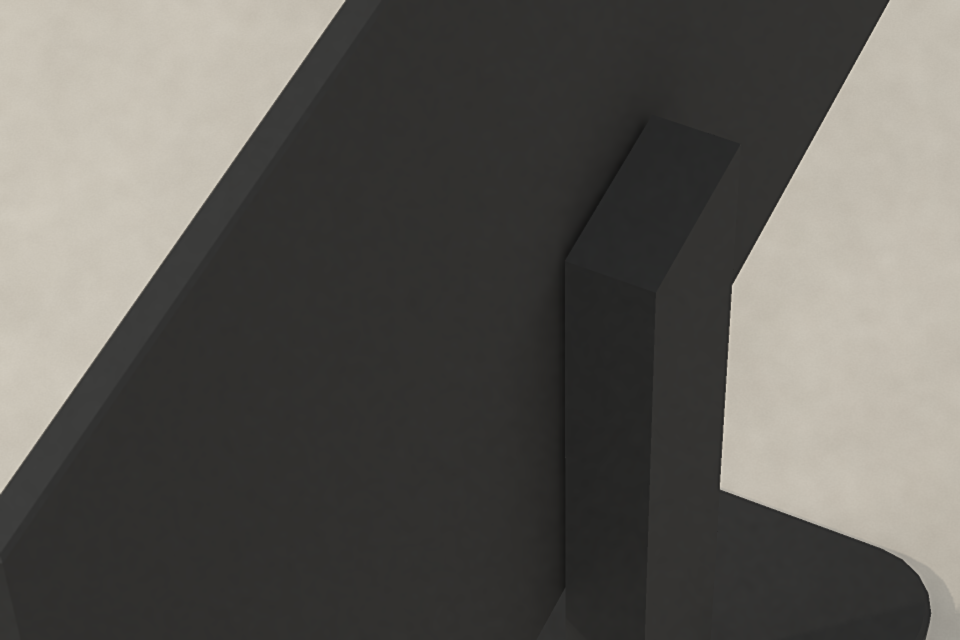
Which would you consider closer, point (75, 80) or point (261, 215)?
point (261, 215)

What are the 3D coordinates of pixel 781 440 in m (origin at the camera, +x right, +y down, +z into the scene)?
(0.105, 0.042, 1.120)

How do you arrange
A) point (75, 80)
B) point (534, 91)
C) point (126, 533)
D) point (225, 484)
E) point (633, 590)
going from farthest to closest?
point (75, 80) → point (633, 590) → point (534, 91) → point (225, 484) → point (126, 533)

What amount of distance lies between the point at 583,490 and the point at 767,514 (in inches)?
8.67

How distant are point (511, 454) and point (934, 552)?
303mm

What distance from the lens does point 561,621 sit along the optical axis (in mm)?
1063

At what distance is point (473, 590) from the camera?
837mm

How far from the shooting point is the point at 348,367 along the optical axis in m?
0.686

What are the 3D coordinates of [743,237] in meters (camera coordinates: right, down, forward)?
(0.081, -0.025, 0.989)

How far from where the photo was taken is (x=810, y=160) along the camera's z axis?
3.945ft

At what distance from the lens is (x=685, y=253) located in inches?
32.11

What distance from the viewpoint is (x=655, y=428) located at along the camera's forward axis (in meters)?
0.848

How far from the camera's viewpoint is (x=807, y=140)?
102.8cm

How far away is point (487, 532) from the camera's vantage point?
831 millimetres

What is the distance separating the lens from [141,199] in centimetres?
119.8

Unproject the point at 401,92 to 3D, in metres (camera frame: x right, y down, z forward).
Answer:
(-0.016, -0.047, 0.660)

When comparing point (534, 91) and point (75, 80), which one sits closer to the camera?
point (534, 91)

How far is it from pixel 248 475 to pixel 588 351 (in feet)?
0.647

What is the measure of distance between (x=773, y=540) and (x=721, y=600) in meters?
0.030

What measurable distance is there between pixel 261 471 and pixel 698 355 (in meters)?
0.235

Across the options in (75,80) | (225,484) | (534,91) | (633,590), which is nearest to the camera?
(225,484)

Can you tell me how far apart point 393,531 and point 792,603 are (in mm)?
337

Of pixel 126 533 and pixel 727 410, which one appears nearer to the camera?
pixel 126 533
